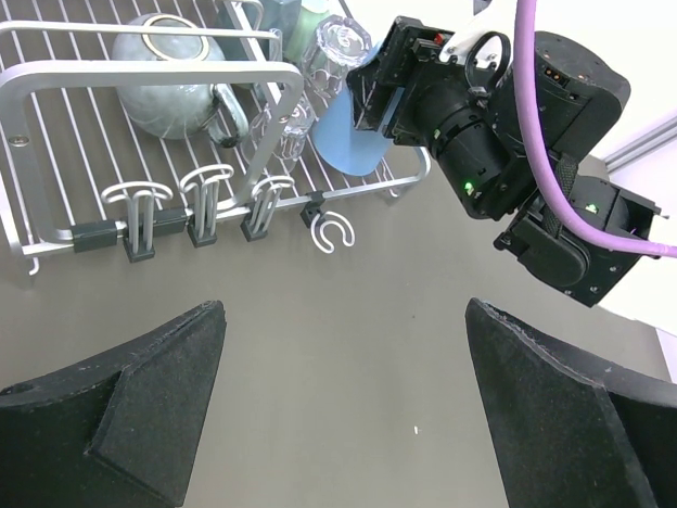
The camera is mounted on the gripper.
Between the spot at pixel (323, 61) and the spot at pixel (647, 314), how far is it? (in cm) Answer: 37.8cm
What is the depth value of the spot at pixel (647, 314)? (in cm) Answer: 27.5cm
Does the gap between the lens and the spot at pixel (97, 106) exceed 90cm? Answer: Nope
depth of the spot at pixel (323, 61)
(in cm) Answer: 45.7cm
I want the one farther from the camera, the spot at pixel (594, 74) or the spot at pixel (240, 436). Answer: The spot at pixel (240, 436)
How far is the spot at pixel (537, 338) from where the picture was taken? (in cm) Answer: 10.4cm
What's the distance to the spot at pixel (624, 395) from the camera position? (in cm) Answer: 6.7cm
